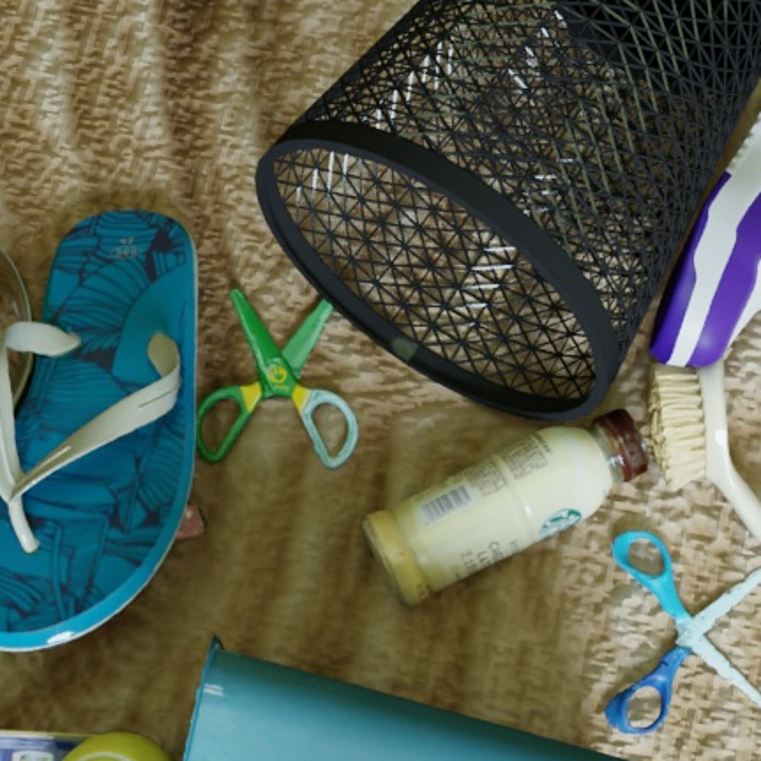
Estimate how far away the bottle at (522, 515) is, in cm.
90.7
